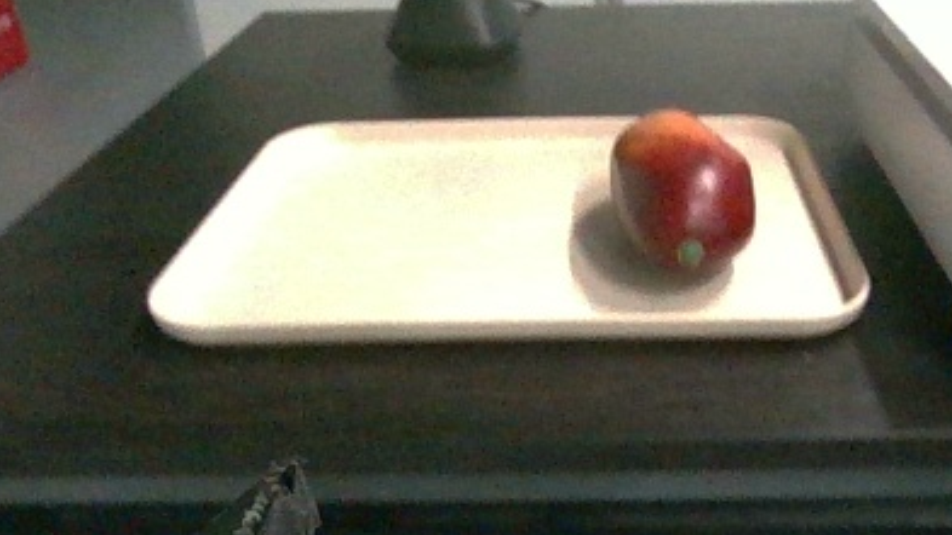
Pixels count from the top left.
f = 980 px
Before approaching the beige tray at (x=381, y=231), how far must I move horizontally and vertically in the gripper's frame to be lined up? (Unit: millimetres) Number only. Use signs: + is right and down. [-123, 151]
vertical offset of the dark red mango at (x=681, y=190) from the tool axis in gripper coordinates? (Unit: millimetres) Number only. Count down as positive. 101
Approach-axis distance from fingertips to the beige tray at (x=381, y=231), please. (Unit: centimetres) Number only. 35.1
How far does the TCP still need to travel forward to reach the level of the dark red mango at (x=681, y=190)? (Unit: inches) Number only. 11.5
